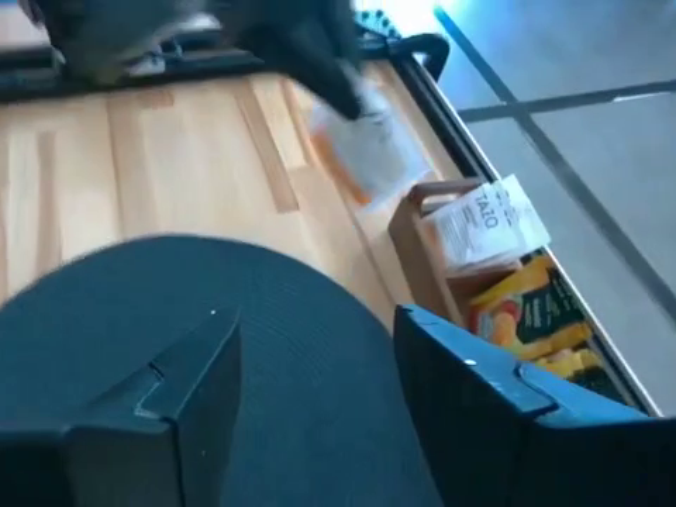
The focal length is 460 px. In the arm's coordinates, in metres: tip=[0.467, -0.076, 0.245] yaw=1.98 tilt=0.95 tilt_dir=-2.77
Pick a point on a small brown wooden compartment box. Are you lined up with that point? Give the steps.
Small brown wooden compartment box: pixel (442, 290)
Where the gripper would land, going straight down: (285, 480)
Error right in the picture ~ 0.122 m
Error up in the picture ~ 0.130 m
Picture right, in the arm's axes = (cos(yaw), sin(yaw)) = (cos(1.98), sin(1.98)) = (-0.398, 0.917)
Picture up, in the arm's axes = (-sin(yaw), cos(yaw)) = (-0.917, -0.398)
Move = error right * picture right + error up * picture up = 0.122 * (-0.398, 0.917) + 0.130 * (-0.917, -0.398) = (-0.168, 0.060) m
New position = tip + move = (0.467, -0.076) + (-0.168, 0.060) = (0.299, -0.016) m
Length of the move = sqrt((-0.168)**2 + 0.060**2) = 0.178 m
Lined up (within 0.02 m)? 0.178 >= 0.02, so no
